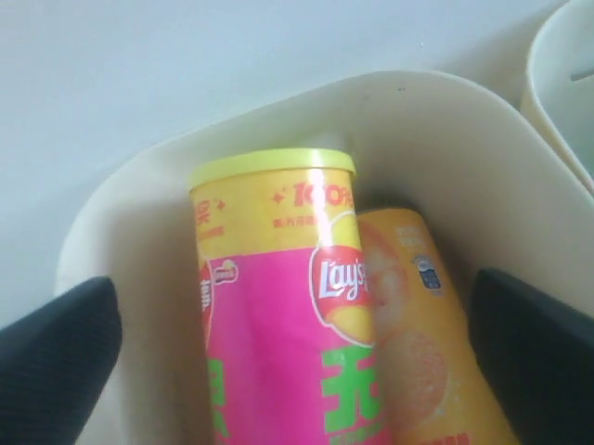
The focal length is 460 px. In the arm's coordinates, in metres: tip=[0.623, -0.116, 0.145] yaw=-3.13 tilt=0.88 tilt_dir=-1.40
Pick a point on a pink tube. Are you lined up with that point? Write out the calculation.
Pink tube: pixel (270, 372)
Going straight down, the gripper lands at: (321, 352)
Offset right in the image: about -0.016 m
Offset up in the image: about -0.006 m
Image right, in the arm's axes = (cos(yaw), sin(yaw)) = (cos(-3.13), sin(-3.13)) = (-1.000, -0.012)
Image up, in the arm's axes = (-sin(yaw), cos(yaw)) = (0.012, -1.000)
Move = offset right * image right + offset up * image up = -0.016 * (-1.000, -0.012) + (-0.006) * (0.012, -1.000) = (0.016, 0.006) m
Goal = tip + move = (0.623, -0.116) + (0.016, 0.006) = (0.639, -0.110) m
Distance to move = sqrt(0.016^2 + 0.006^2) = 0.017 m
Lined up (within 0.02 m)? 0.017 < 0.02, so yes
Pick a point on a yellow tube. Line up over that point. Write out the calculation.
Yellow tube: pixel (418, 352)
Going straight down, the gripper lands at: (321, 352)
Offset right in the image: about 0.035 m
Offset up in the image: about 0.009 m
Image right, in the arm's axes = (cos(yaw), sin(yaw)) = (cos(-3.13), sin(-3.13)) = (-1.000, -0.012)
Image up, in the arm's axes = (-sin(yaw), cos(yaw)) = (0.012, -1.000)
Move = offset right * image right + offset up * image up = 0.035 * (-1.000, -0.012) + 0.009 * (0.012, -1.000) = (-0.035, -0.009) m
Goal = tip + move = (0.623, -0.116) + (-0.035, -0.009) = (0.588, -0.125) m
Distance to move = sqrt((-0.035)^2 + (-0.009)^2) = 0.036 m
Lined up to begin with (within 0.02 m)? 0.036 >= 0.02, so no
